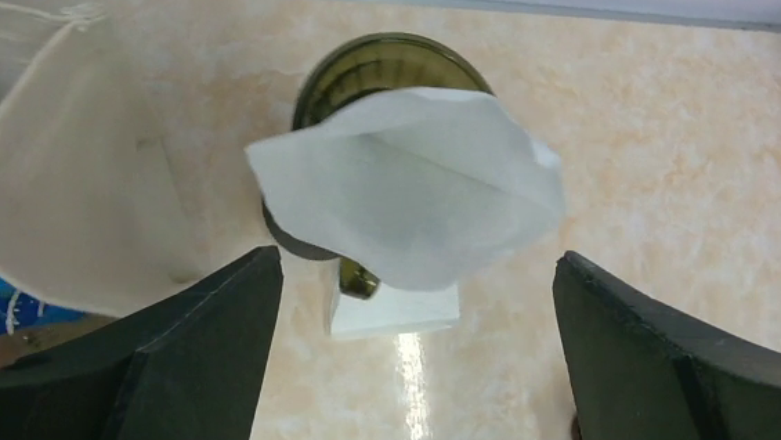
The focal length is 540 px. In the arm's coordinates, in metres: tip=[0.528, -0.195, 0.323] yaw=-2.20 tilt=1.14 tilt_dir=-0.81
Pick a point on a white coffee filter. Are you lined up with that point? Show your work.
White coffee filter: at (404, 188)
Where the gripper would land if lowered vertically: (280, 303)
Error right in the image ≈ 0.027 m
Error up in the image ≈ 0.044 m
Image right, in the arm's axes = (cos(yaw), sin(yaw)) = (cos(-2.20), sin(-2.20)) = (-0.589, -0.808)
Image up, in the arm's axes = (-sin(yaw), cos(yaw)) = (0.808, -0.589)
Move = error right × image right + error up × image up = 0.027 × (-0.589, -0.808) + 0.044 × (0.808, -0.589) = (0.020, -0.048) m
New position = tip + move = (0.528, -0.195) + (0.020, -0.048) = (0.548, -0.243) m
Distance to move = √(0.020² + (-0.048)²) = 0.052 m
Lined up (within 0.02 m)? 0.052 ≥ 0.02, so no
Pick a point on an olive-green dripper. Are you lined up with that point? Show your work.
Olive-green dripper: at (376, 64)
Where the gripper would land if lowered vertically: (280, 303)
Error right in the image ≈ 0.014 m
Error up in the image ≈ 0.107 m
Image right, in the arm's axes = (cos(yaw), sin(yaw)) = (cos(-2.20), sin(-2.20)) = (-0.589, -0.808)
Image up, in the arm's axes = (-sin(yaw), cos(yaw)) = (0.808, -0.589)
Move = error right × image right + error up × image up = 0.014 × (-0.589, -0.808) + 0.107 × (0.808, -0.589) = (0.078, -0.074) m
New position = tip + move = (0.528, -0.195) + (0.078, -0.074) = (0.606, -0.269) m
Distance to move = √(0.078² + (-0.074)²) = 0.108 m
Lined up (within 0.02 m)? 0.108 ≥ 0.02, so no
